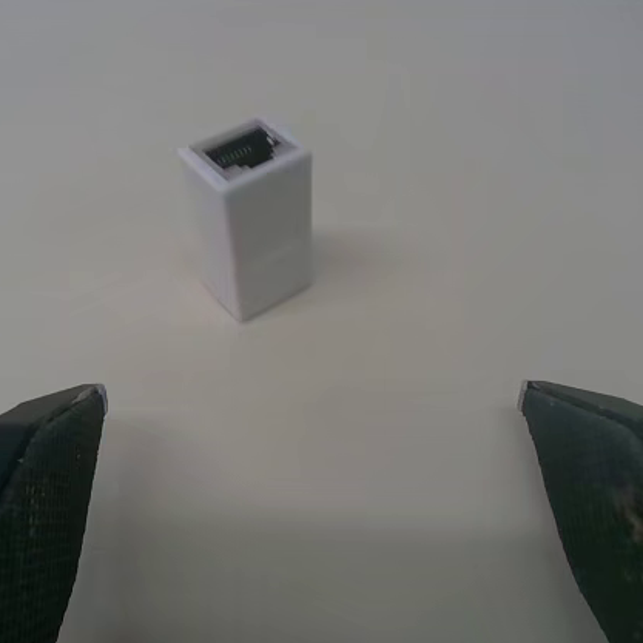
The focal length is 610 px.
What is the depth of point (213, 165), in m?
0.108
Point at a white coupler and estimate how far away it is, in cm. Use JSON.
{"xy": [247, 213], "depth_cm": 10.9}
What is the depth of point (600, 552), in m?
0.075
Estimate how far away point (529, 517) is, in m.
0.098
